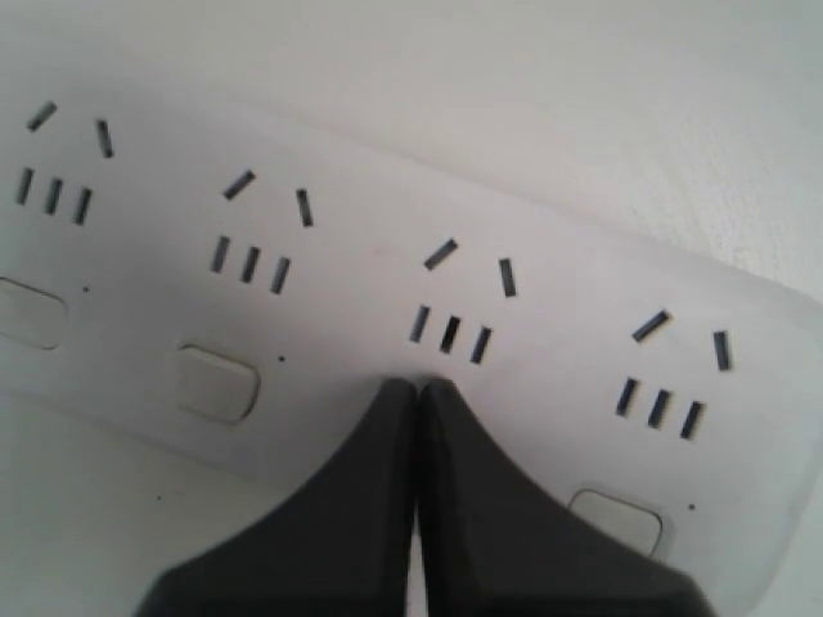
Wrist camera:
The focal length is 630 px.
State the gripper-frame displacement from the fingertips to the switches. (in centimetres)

4.1 cm left, 0.8 cm up, 1.5 cm forward

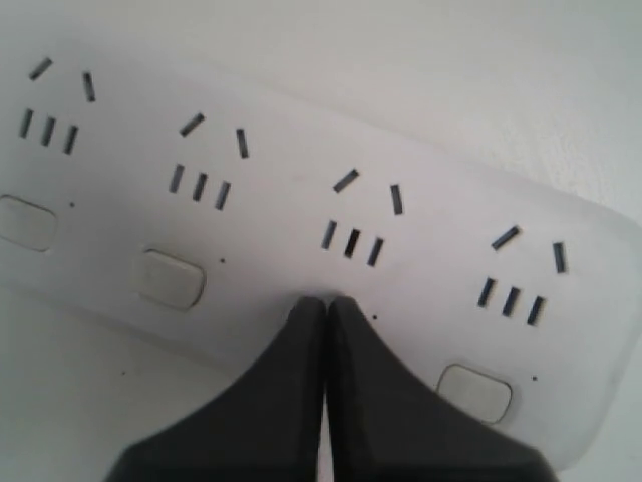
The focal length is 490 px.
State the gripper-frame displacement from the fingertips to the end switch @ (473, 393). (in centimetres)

3.9 cm right, 1.6 cm down, 0.6 cm forward

